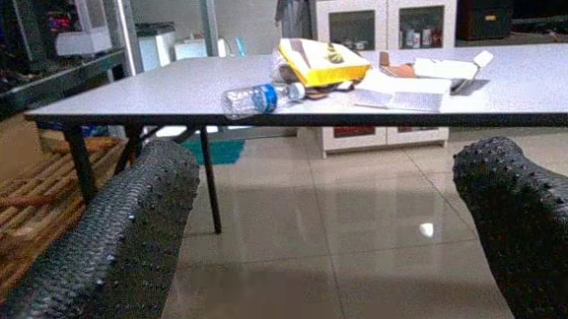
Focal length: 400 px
1. Tell me how wide the bottle located at column 258, row 99 is. Report lengths in cm. A rough figure will do.
5
2. Range to the bottle located at column 258, row 99 in cm? A rough figure will do.
63
